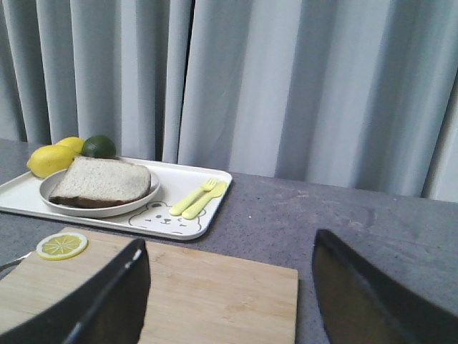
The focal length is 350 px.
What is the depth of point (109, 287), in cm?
8.3
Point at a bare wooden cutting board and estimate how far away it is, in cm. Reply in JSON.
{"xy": [209, 297], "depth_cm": 38.8}
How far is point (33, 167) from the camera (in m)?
0.66
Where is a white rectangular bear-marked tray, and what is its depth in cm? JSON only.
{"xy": [19, 193], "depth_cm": 61.3}
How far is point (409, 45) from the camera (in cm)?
68.3
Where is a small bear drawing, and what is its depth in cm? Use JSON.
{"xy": [154, 215], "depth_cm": 57.5}
